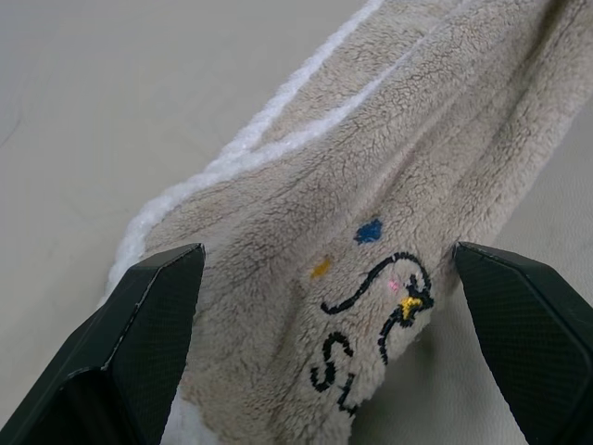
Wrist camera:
In the depth comparison of the point at (x=571, y=194) and the point at (x=274, y=31), the closer one is the point at (x=571, y=194).
Relative to the camera, the point at (x=528, y=310) sits at a depth of 2.8 inches.
Seen from the camera, the point at (x=24, y=338) lies at a depth of 5.5 inches.
The depth of the point at (x=317, y=253) is 4.2 inches.
The point at (x=270, y=334) is at a depth of 4.0 inches.
In camera coordinates, the point at (x=46, y=259) has a depth of 6.1 inches.
